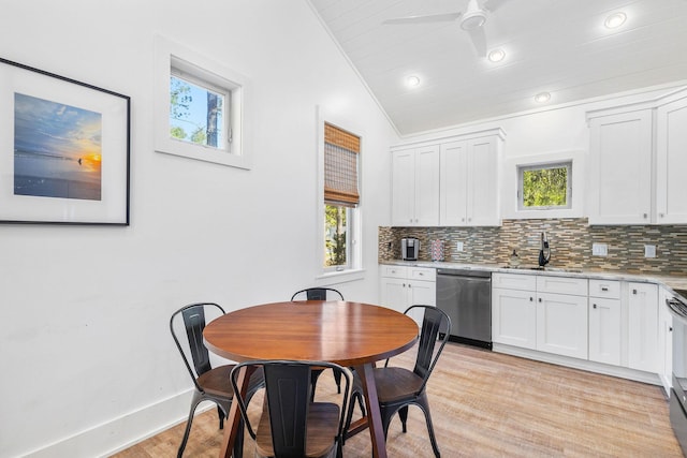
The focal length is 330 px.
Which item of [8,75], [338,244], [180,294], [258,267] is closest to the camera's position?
[8,75]

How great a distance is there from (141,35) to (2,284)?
1608 millimetres

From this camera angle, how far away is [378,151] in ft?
14.8

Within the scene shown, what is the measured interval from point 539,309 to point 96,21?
4.23 meters

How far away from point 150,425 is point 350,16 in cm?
391

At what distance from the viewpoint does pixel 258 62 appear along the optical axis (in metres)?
2.84

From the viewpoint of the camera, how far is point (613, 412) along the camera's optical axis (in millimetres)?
2455

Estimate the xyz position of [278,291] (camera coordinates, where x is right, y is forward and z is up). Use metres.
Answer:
(-0.59, 3.02, -0.56)

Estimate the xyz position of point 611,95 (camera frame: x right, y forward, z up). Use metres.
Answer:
(2.85, 3.54, 1.42)

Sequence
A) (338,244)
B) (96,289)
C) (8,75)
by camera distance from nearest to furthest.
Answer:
(8,75) → (96,289) → (338,244)

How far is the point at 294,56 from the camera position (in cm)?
321

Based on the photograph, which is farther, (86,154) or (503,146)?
(503,146)

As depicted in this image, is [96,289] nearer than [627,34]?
Yes

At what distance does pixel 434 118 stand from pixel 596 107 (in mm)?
1766

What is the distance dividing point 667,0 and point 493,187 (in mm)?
2010

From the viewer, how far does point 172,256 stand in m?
2.26

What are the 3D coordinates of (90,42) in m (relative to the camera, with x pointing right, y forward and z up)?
(-1.43, 1.89, 1.06)

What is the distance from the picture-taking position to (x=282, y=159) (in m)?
3.07

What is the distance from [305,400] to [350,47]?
372 cm

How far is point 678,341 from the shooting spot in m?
2.08

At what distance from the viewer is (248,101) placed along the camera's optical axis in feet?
9.02

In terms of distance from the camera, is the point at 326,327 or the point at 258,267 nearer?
the point at 326,327

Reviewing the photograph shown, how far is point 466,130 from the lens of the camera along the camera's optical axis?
14.5 ft
